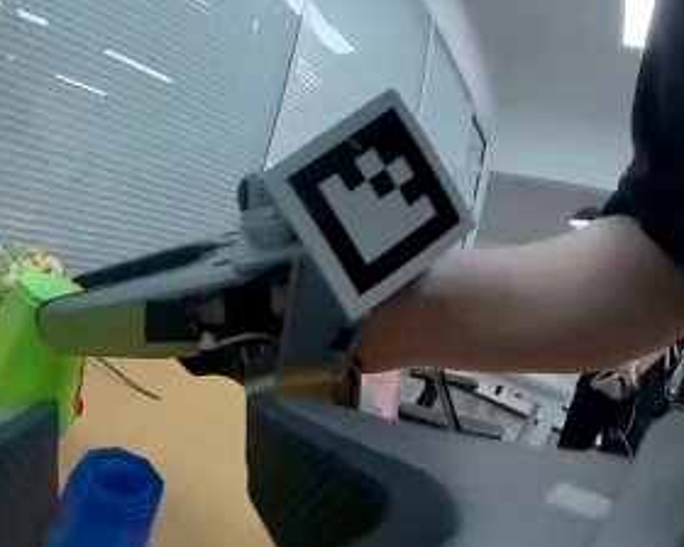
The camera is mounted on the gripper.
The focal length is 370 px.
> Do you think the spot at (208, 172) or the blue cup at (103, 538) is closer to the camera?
the blue cup at (103, 538)
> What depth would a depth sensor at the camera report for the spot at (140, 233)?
80.9 cm
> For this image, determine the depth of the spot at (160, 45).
70.3 cm
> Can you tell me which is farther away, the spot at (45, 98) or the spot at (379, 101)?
the spot at (45, 98)
